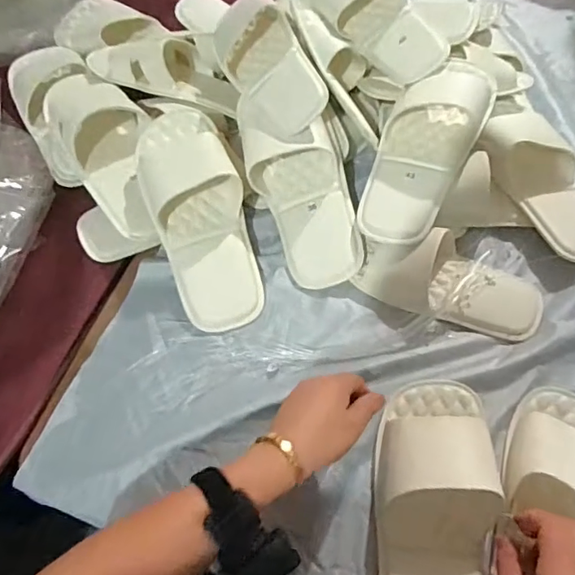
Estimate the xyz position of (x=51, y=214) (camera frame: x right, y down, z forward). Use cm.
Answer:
(-29.6, -9.2, 66.9)

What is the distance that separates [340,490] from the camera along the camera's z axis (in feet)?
1.593

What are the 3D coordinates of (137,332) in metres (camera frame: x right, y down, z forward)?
(-0.167, 0.050, 0.590)

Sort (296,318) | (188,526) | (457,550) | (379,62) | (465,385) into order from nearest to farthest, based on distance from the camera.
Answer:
(188,526) < (457,550) < (465,385) < (296,318) < (379,62)

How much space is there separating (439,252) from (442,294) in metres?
0.046

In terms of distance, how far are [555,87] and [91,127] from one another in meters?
0.647

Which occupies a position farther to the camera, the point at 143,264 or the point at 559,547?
the point at 143,264

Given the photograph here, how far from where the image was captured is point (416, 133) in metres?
0.612

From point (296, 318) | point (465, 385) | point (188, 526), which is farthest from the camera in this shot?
point (296, 318)

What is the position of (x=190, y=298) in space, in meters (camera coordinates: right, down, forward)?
(-0.107, 0.013, 0.589)

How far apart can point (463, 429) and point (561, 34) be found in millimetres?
670

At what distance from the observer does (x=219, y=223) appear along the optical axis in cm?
61.7

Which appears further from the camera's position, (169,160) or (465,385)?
(169,160)

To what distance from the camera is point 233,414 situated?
0.537 meters

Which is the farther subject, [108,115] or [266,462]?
[108,115]

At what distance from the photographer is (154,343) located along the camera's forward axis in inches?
22.92

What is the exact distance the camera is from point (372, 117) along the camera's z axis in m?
0.729

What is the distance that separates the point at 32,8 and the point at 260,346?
764mm

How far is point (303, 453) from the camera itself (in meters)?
0.416

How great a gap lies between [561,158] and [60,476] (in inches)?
25.64

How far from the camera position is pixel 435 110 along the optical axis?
2.058ft

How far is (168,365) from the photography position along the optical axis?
0.566 m

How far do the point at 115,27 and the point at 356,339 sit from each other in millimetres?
585
